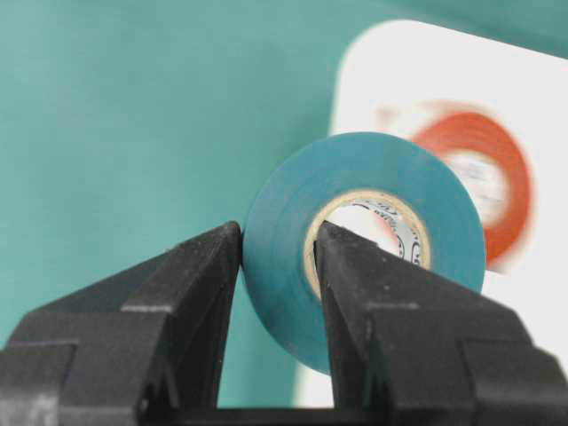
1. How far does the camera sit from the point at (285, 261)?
The point at (285, 261) sits about 15.7cm away.
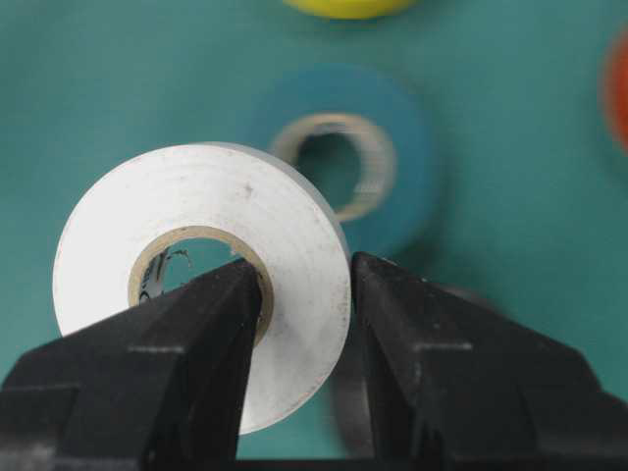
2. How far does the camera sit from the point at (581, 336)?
The point at (581, 336) sits about 23.4cm away.
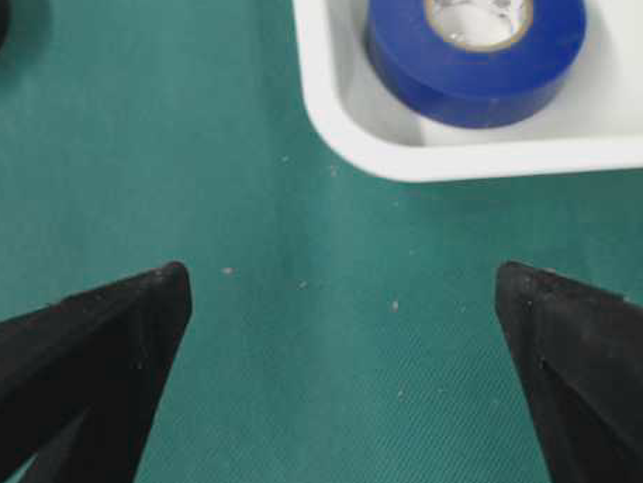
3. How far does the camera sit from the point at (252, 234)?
The point at (252, 234) sits about 29.6cm away.
